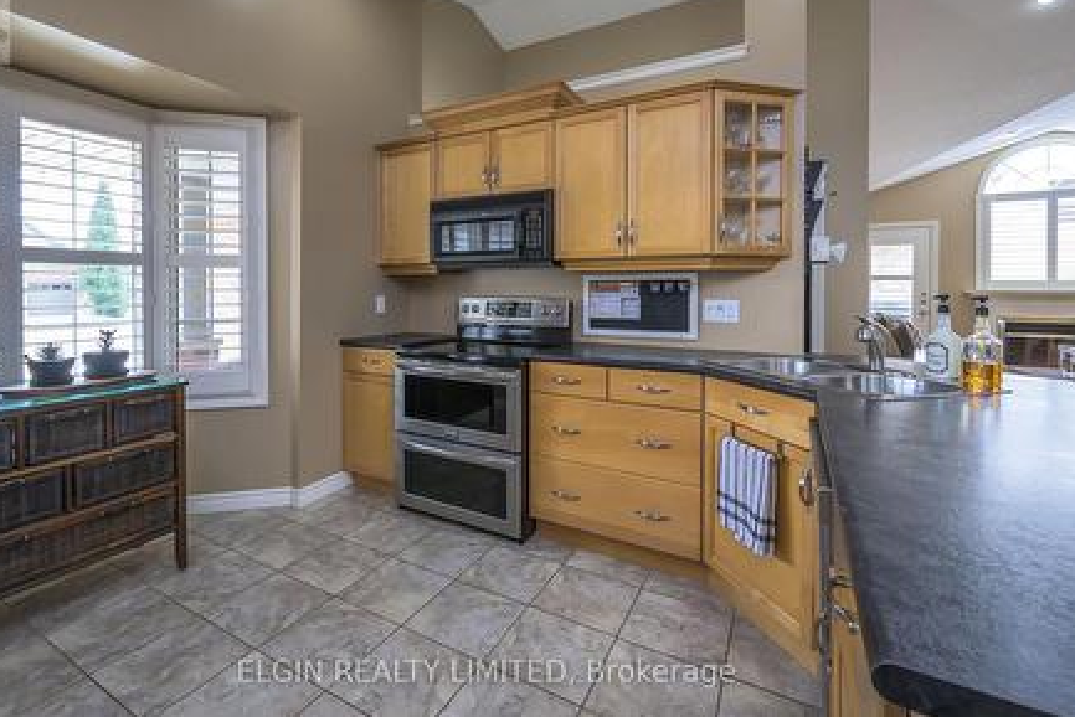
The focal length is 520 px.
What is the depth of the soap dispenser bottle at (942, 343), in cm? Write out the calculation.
Edges: (946, 294), (939, 381)
Actual size ≈ 29.3 cm
Size in the image = sqrt((946 - 939)^2 + (381 - 294)^2) = 87 px
Distance = focal length * actual size / size in the image = 520 * 29.3 / 87 = 175.1 cm
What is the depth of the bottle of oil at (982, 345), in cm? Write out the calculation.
Edges: (984, 295), (980, 395)
Actual size ≈ 30.7 cm
Size in the image = sqrt((984 - 980)^2 + (395 - 295)^2) = 100 px
Distance = focal length * actual size / size in the image = 520 * 30.7 / 100 = 159.6 cm
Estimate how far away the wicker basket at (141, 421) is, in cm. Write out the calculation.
Edges: (112, 417), (177, 408)
Actual size ≈ 27.9 cm
Size in the image = sqrt((177 - 112)^2 + (417 - 408)^2) = 66 px
Distance = focal length * actual size / size in the image = 520 * 27.9 / 66 = 219.8 cm
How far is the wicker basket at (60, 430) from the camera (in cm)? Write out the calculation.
Edges: (24, 440), (106, 427)
Actual size ≈ 31.1 cm
Size in the image = sqrt((106 - 24)^2 + (440 - 427)^2) = 83 px
Distance = focal length * actual size / size in the image = 520 * 31.1 / 83 = 194.8 cm
